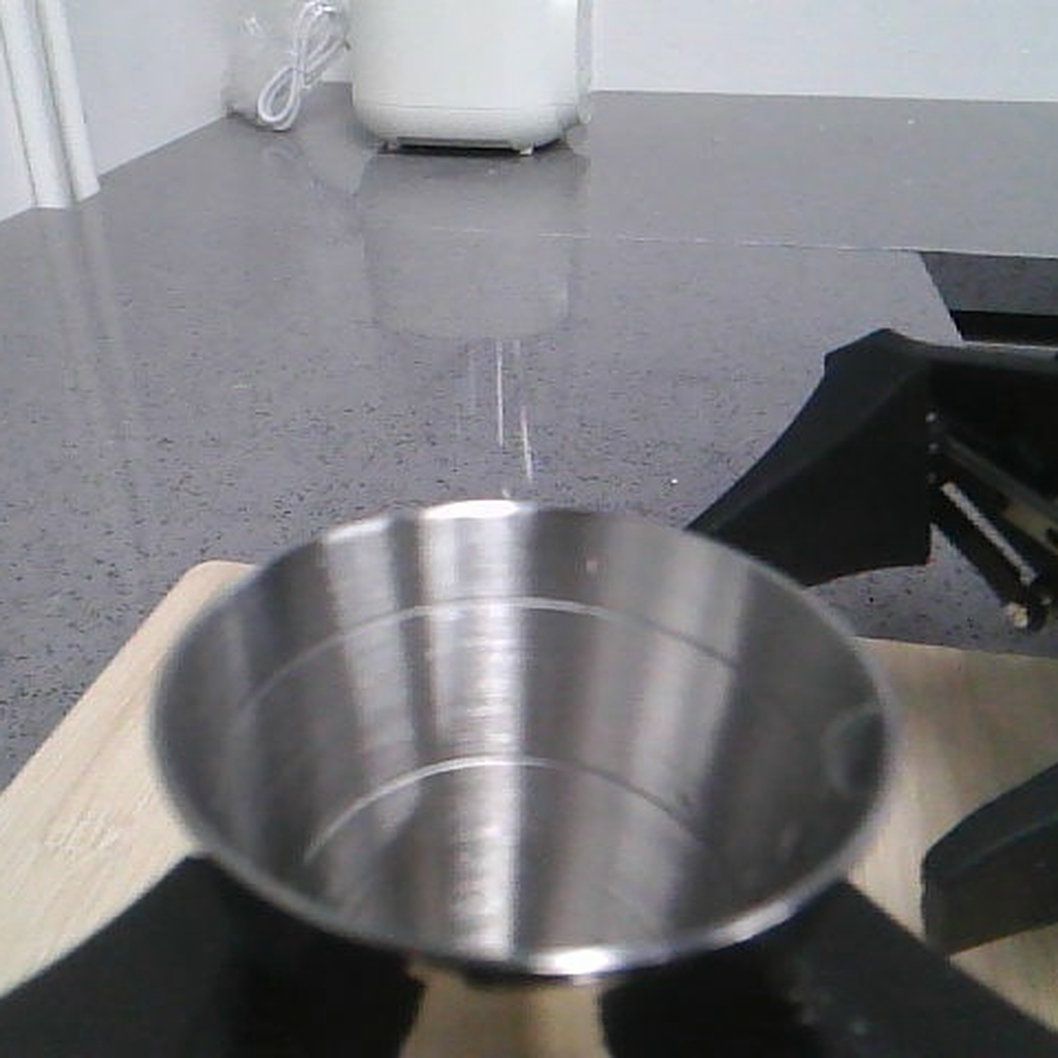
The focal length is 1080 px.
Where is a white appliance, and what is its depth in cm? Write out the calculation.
Location: (446, 71)
Opposite edges: (353, 76), (589, 76)
Span in pixels = 589 - 353 = 236 px
Real span ≈ 20.4 cm
Depth = focal length · real span / span in pixels = 1080 · 20.4 / 236 = 93.4 cm
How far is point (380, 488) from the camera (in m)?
0.438
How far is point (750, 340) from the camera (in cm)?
58.3
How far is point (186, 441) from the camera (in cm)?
47.4
